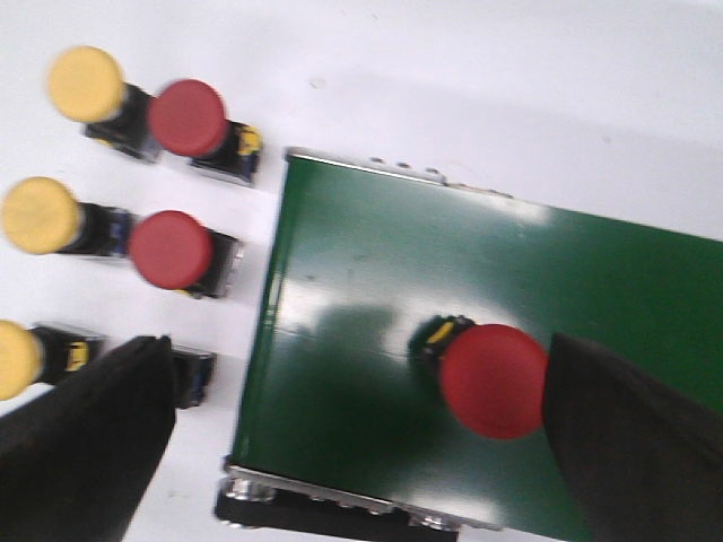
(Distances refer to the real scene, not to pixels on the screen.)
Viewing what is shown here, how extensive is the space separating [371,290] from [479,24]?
0.645ft

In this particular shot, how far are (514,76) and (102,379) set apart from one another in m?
0.322

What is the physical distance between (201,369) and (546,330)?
7.12 inches

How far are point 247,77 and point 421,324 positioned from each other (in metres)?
0.196

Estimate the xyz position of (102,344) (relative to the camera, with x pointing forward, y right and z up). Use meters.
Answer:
(0.328, -0.153, -0.058)

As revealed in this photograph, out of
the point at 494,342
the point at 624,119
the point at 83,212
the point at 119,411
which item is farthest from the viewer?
the point at 624,119

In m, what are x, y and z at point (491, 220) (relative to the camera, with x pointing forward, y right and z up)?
(0.264, 0.062, 0.012)

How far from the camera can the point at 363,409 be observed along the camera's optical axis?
25.5 cm

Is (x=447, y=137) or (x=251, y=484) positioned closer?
(x=251, y=484)

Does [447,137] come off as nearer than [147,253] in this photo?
No

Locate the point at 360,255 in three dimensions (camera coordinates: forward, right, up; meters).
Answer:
(0.264, -0.001, -0.005)

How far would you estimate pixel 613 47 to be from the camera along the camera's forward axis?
34.7 centimetres

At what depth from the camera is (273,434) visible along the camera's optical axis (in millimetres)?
253

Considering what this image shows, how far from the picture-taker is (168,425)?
10.1 centimetres

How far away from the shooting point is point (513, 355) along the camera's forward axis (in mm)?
189

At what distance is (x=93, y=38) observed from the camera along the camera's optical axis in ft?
1.158

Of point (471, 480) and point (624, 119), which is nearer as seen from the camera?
point (471, 480)

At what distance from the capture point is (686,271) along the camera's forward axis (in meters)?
0.259

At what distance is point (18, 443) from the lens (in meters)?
0.063

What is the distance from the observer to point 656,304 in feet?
0.846

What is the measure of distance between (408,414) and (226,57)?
243 millimetres

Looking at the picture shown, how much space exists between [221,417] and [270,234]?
11.1 cm

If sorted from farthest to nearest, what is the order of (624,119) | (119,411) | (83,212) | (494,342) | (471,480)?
(624,119) → (83,212) → (471,480) → (494,342) → (119,411)
